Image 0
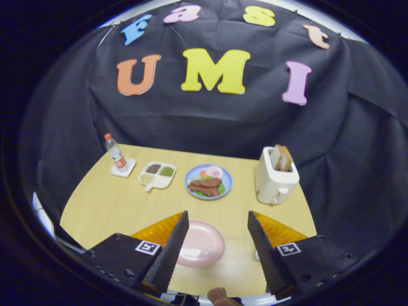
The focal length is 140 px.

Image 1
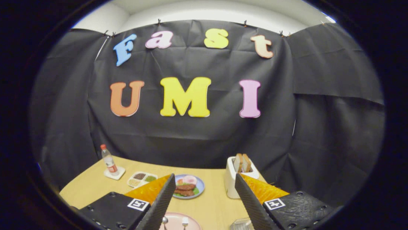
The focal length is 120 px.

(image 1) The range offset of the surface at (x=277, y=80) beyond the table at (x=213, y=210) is 40.6 centimetres.
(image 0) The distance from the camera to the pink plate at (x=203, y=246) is 33.0 centimetres.
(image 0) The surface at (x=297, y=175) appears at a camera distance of 39.6 centimetres.
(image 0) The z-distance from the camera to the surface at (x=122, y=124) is 79.9 centimetres.
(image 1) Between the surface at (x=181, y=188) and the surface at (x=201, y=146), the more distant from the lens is the surface at (x=201, y=146).
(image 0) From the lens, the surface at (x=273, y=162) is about 48.6 centimetres away.
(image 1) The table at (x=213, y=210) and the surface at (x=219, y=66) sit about 92.4 centimetres from each other.
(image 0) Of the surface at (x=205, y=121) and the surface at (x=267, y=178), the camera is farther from the surface at (x=205, y=121).
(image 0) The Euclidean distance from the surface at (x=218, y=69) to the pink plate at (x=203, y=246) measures 83.4 centimetres.
